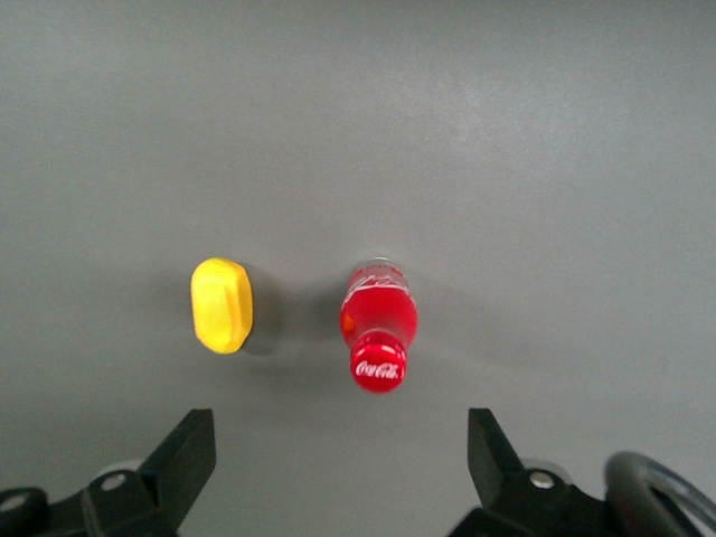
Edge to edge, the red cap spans 1 in.
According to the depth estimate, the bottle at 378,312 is 9 in from the camera.
